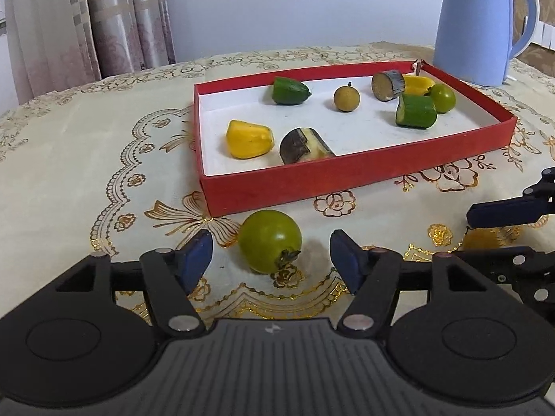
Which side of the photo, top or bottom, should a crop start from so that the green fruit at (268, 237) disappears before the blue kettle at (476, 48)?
bottom
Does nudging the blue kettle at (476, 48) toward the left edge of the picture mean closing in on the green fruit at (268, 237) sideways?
yes
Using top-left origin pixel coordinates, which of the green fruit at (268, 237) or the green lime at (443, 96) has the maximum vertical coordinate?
the green fruit
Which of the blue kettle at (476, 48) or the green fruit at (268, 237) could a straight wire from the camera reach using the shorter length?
the green fruit
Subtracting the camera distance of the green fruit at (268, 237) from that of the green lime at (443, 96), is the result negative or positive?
positive
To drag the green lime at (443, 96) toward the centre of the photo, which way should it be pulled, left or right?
left
